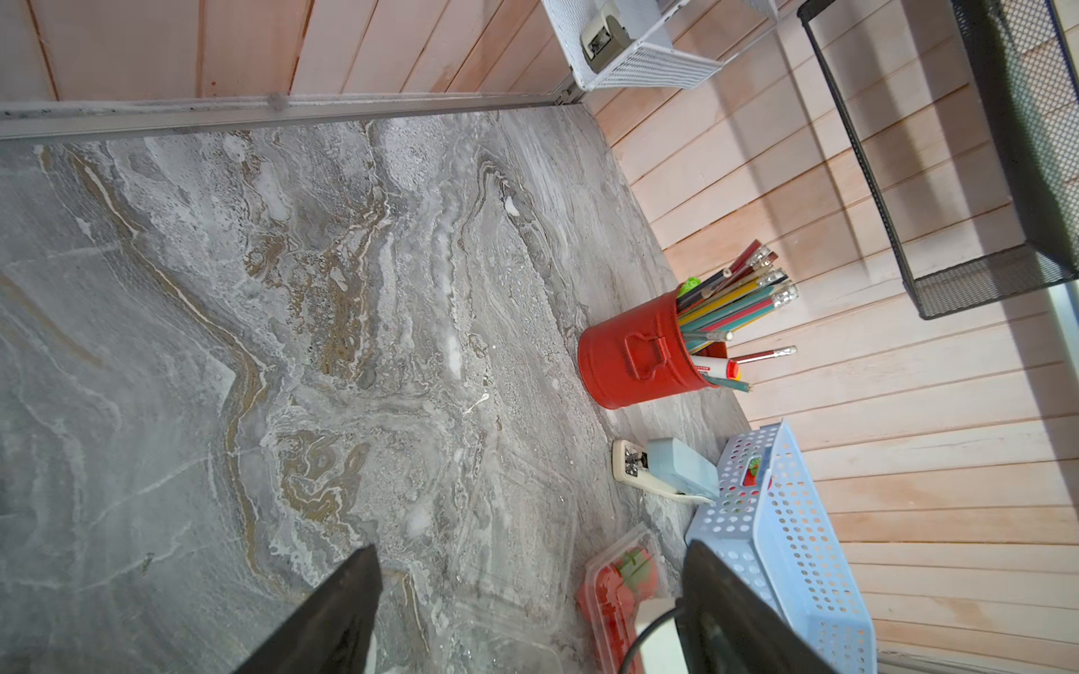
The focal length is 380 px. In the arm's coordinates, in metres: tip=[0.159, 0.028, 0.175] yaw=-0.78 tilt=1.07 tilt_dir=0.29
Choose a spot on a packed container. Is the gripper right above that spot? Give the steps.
Packed container: pixel (622, 577)
Where the gripper would land: (330, 536)
Offset right in the image ≈ 0.215 m
Offset up in the image ≈ -0.032 m
Image right, in the arm's axes = (cos(yaw), sin(yaw)) = (cos(-0.78), sin(-0.78)) = (0.711, -0.703)
Image up, in the arm's axes = (-sin(yaw), cos(yaw)) = (0.703, 0.711)
Move = offset right × image right + offset up × image up = 0.215 × (0.711, -0.703) + (-0.032) × (0.703, 0.711) = (0.130, -0.174) m
New position = tip + move = (0.159, 0.028) + (0.130, -0.174) = (0.289, -0.146) m
Length of the move = √(0.130² + (-0.174)²) = 0.217 m
Lined up (within 0.02 m)? 0.217 ≥ 0.02, so no
